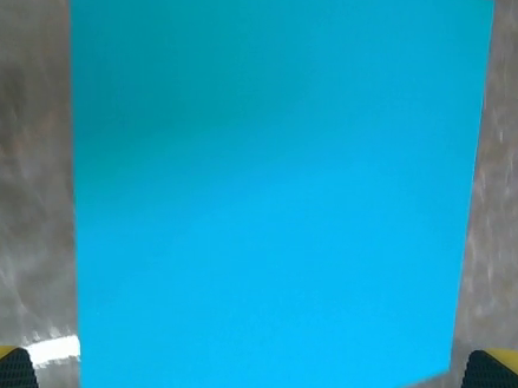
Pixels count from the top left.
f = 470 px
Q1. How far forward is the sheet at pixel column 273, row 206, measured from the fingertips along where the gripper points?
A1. 8.3 centimetres.

